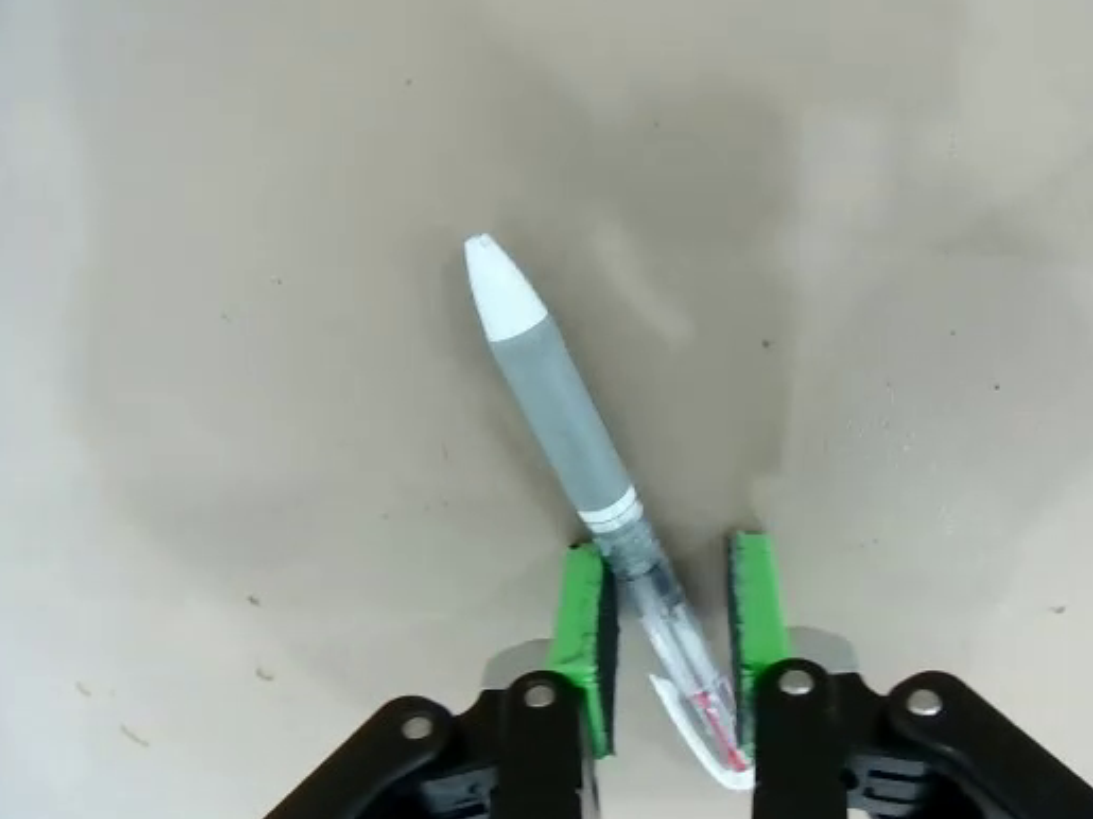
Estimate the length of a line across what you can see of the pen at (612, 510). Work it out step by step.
Real size ≈ 1.0 cm
Endpoints: (587, 523), (638, 498)
Size in the image = √((638 - 587)² + (523 - 498)²) = 57 px
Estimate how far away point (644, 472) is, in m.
0.14
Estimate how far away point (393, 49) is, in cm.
10.6
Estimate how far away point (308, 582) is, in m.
0.15
